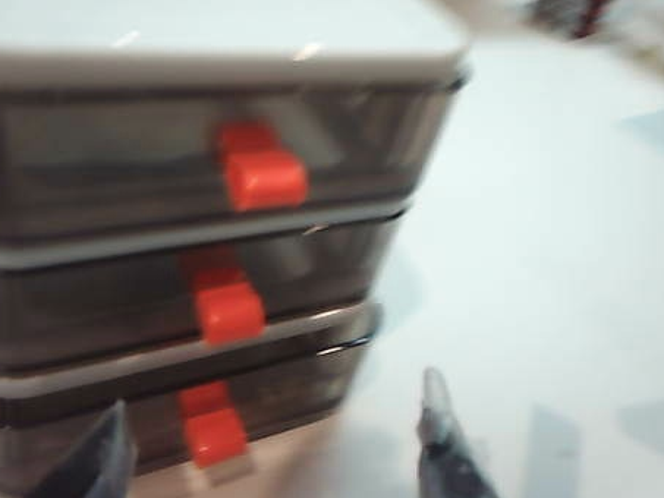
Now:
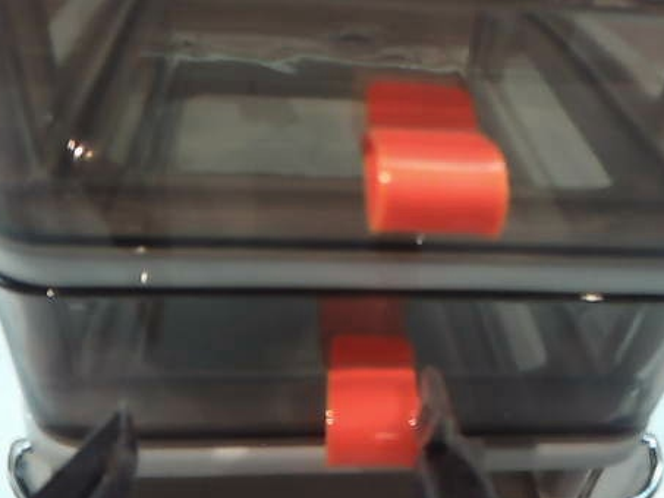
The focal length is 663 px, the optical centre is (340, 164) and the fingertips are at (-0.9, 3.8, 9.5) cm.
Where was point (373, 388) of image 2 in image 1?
[230, 298]
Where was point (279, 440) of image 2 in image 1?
[155, 343]
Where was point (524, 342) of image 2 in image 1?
[294, 258]
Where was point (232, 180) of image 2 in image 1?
[133, 184]
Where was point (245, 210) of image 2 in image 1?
[140, 201]
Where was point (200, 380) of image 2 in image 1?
[103, 317]
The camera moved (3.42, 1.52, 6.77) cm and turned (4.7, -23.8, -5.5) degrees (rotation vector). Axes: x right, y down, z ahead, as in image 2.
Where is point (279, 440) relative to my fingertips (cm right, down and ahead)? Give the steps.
In image 1: (155, 343)
Lens distortion: small
Corrected for the turn = (155, 343) rotated by (-4.7, 23.8, 5.5) degrees = (415, 391)
Disparity in x = 415 − 279 = 136 px
Pixels from centre = 415 − 340 = 75 px
Depth = (focal length × move right − pixels from centre × move ahead) ÷ disparity = (663 × 3.42 − 75 × 6.77) ÷ 136 = (2267.46 − 507.75) ÷ 136 = 1759.71 ÷ 136 = 12.9 cm
Right of the camera = (x − centre x) × depth ÷ focal length = (279 − 340) × 12.9 ÷ 663 = -1.2 cm
Down from the camera = (y − centre y) × depth ÷ focal length = (440 − 164) × 12.9 ÷ 663 = 5.4 cm
From the fingertips = (right, down, depth) − fingertips = (-1.2, 5.4, 12.9) − (-0.9, 3.8, 9.5) = (-0.3, 1.6, 3.4) cm
If I closed now, would that point be between the fingertips? no
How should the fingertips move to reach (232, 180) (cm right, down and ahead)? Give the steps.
In image 1: (133, 184)
Lens distortion: small
Corrected for the turn = (133, 184) rotated by (-4.7, 23.8, 5.5) degrees = (411, 231)
Disparity in x = 411 − 232 = 179 px
Pixels from centre = 411 − 340 = 71 px
Depth = (focal length × move right − pixels from centre × move ahead) ÷ disparity = (663 × 3.42 − 71 × 6.77) ÷ 179 = (2267.46 − 480.67) ÷ 179 = 1786.79 ÷ 179 = 10.0 cm
Right of the camera = (x − centre x) × depth ÷ focal length = (232 − 340) × 10.0 ÷ 663 = -1.6 cm
Down from the camera = (y − centre y) × depth ÷ focal length = (180 − 164) × 10.0 ÷ 663 = 0.2 cm
From the fingertips = (right, down, depth) − fingertips = (-1.6, 0.2, 10.0) − (-0.9, 3.8, 9.5) = (-0.7, -3.6, 0.5) cm
If I closed now, would that point be between the fingertips? no
